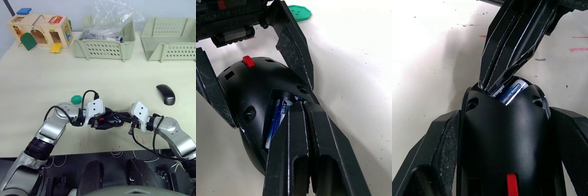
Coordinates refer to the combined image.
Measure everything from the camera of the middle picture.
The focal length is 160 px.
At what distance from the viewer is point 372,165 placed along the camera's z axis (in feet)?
0.33

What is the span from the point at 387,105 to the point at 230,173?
126 millimetres

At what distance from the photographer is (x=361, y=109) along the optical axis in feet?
0.42

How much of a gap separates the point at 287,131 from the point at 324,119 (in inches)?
0.75

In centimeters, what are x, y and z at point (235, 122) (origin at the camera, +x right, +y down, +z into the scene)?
(-3.6, 1.5, 9.7)

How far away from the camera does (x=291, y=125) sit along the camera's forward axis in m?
0.07

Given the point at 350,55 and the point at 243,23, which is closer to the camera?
the point at 243,23

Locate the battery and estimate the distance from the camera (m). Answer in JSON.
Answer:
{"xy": [278, 116], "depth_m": 0.097}

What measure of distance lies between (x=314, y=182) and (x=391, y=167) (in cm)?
6.6

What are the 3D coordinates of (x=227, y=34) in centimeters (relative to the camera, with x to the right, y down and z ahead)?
(-5.5, -5.2, 12.9)

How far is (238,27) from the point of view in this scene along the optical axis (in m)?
0.13

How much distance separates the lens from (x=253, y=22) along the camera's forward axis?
136 millimetres

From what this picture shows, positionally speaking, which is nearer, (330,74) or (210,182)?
(210,182)

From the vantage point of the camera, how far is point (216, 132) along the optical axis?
10.9 cm

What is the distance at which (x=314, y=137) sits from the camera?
6.5cm

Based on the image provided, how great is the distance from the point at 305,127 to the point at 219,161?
6.4cm

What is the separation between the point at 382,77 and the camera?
0.498 ft

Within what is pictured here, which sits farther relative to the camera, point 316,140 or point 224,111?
point 224,111
